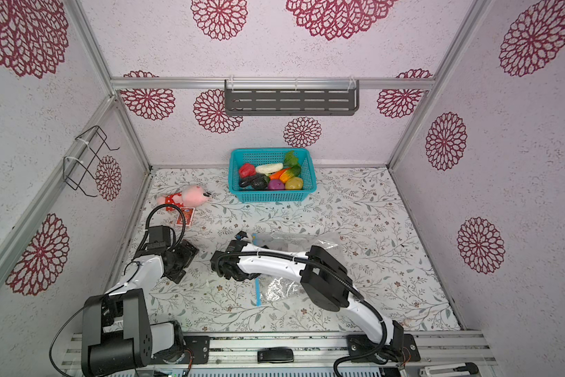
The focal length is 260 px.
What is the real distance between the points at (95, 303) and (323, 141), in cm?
103.0
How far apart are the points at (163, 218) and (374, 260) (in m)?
0.831
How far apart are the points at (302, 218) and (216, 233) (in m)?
0.350
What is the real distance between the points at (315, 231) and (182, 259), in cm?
51.0
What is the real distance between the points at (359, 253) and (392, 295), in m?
0.167
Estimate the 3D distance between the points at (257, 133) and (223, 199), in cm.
32.6
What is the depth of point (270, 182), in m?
1.106
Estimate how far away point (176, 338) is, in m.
0.669
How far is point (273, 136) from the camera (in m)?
1.164
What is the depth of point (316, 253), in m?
0.561
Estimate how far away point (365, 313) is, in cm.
60.1
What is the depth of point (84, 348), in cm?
41.4
